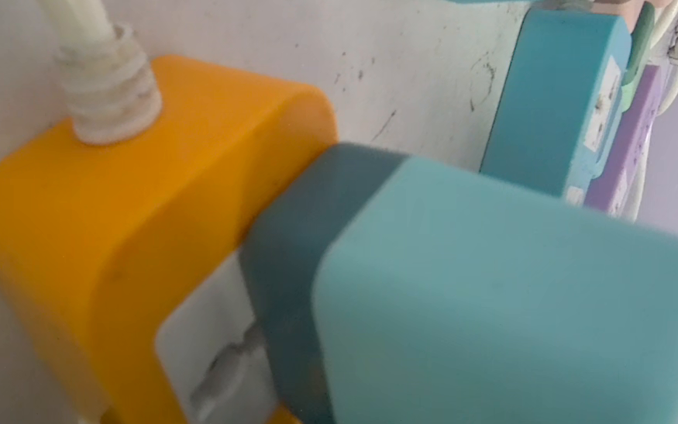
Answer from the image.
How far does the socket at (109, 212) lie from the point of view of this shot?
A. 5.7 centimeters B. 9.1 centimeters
A. 5.7 centimeters

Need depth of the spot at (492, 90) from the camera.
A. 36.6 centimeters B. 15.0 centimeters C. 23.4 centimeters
C. 23.4 centimeters

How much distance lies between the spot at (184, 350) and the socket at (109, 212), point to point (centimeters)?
2.0 centimeters

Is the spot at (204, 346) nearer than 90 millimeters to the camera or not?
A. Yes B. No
A. Yes

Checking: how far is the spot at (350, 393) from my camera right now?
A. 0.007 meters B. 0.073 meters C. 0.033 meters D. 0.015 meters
B. 0.073 meters

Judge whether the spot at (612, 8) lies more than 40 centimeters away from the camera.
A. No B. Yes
A. No

